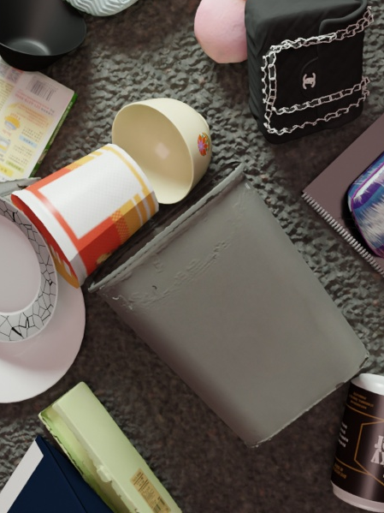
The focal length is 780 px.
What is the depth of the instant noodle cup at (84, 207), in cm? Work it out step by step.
Endpoints: (44, 238), (144, 172)
Actual size ≈ 13.1 cm
Size in pixels = √((144 - 44)² + (238 - 172)²) = 120 px
Depth = focal length × actual size / size in pixels = 780 × 13.1 / 120 = 85.2 cm
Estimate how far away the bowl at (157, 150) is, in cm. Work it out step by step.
Endpoints: (123, 106), (189, 193)
Actual size ≈ 12.0 cm
Size in pixels = √((189 - 123)² + (193 - 106)²) = 109 px
Depth = focal length × actual size / size in pixels = 780 × 12.0 / 109 = 85.9 cm
